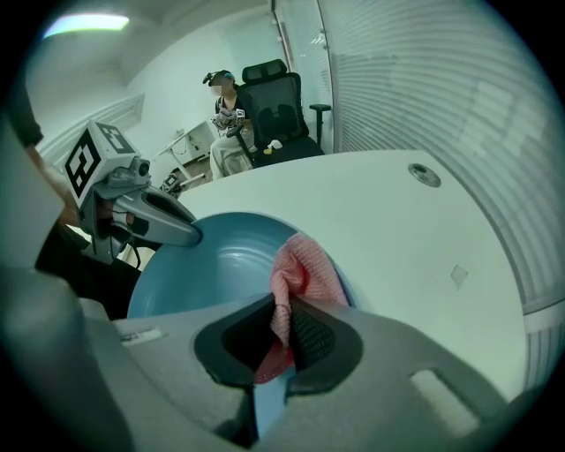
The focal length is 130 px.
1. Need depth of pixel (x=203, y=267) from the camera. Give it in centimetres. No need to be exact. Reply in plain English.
Looking through the camera, pixel (x=203, y=267) is about 15 cm away.
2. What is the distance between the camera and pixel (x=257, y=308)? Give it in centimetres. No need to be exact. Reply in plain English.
Seen from the camera, pixel (x=257, y=308) lies at a depth of 8 cm.
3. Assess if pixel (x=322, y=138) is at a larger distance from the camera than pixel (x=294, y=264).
Yes
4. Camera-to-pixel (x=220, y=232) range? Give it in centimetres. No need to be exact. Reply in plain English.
Pixel (x=220, y=232) appears at a camera distance of 15 cm.
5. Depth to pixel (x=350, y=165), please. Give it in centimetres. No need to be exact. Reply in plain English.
In this image, the depth of pixel (x=350, y=165) is roughly 21 cm.
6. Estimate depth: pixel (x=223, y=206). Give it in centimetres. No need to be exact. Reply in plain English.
The depth of pixel (x=223, y=206) is 21 cm.
